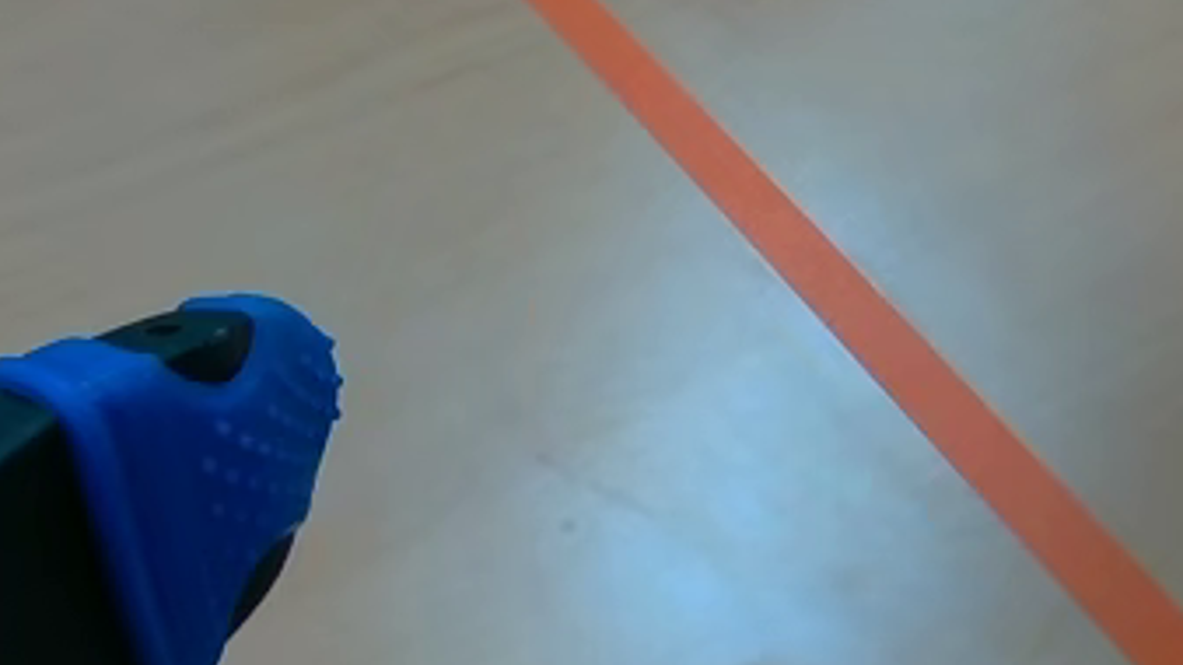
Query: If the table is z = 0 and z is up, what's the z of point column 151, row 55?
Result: Its height is 0.00 m.
